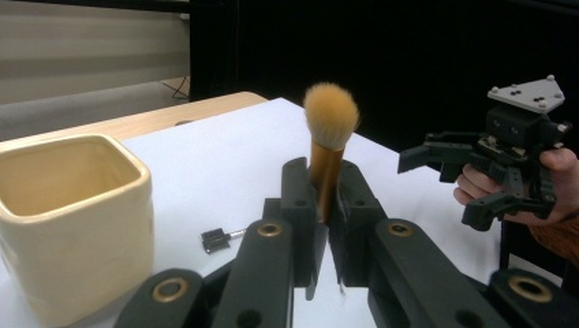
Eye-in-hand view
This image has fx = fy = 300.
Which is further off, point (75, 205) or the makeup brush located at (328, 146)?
point (75, 205)
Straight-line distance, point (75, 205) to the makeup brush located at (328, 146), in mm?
163
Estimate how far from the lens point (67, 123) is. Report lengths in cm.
146.9
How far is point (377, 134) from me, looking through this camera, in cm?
119.9
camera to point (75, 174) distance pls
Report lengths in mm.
233
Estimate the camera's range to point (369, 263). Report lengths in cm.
7.7
